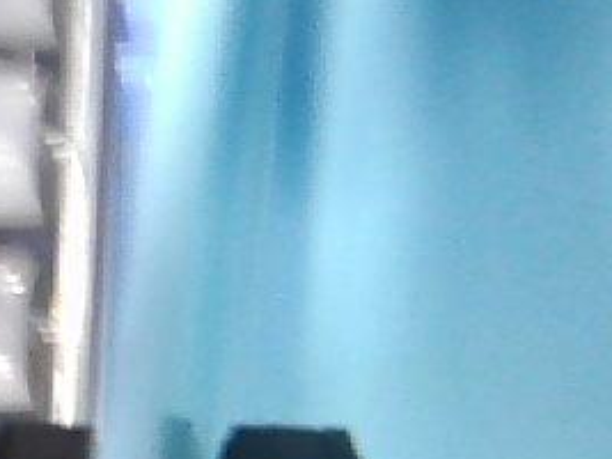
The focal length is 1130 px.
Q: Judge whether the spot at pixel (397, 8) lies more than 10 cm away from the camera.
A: Yes
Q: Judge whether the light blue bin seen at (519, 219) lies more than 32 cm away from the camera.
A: No
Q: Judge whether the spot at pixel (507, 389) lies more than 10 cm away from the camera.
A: Yes
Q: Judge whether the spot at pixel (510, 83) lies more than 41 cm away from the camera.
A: No
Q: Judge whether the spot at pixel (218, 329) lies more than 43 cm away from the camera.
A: No
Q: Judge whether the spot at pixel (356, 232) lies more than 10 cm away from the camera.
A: Yes
